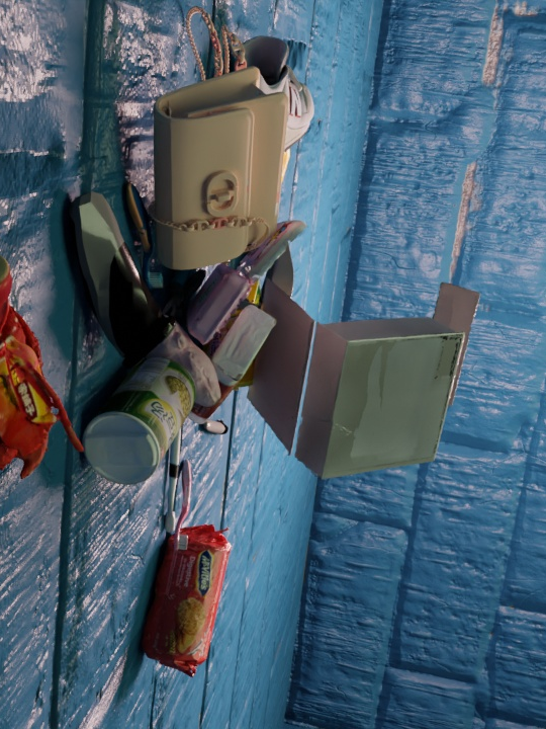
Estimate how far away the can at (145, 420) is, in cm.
80.6
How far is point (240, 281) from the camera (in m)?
0.92
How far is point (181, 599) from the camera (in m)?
1.06
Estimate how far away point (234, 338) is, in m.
1.10
